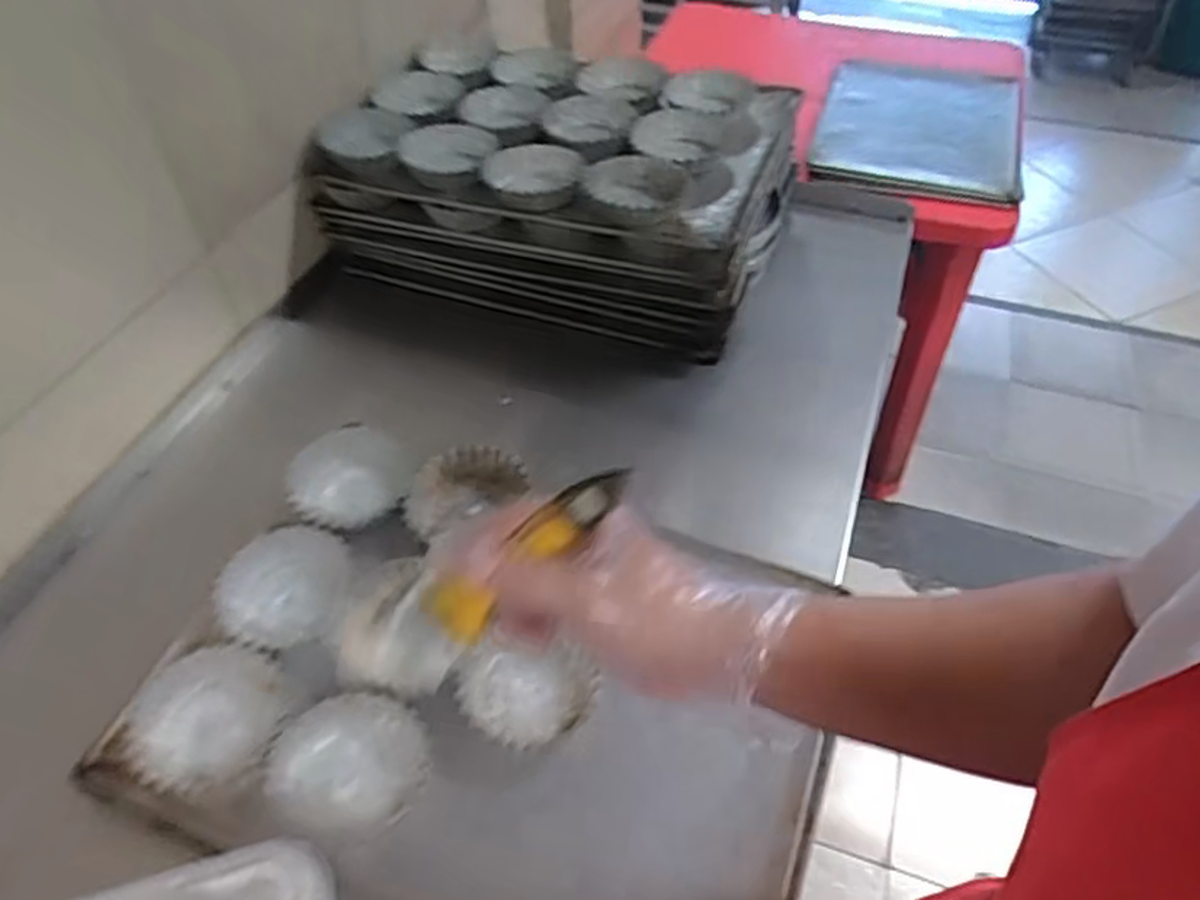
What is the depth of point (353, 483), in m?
0.669
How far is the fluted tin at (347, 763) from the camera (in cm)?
53.5
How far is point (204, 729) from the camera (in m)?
0.547
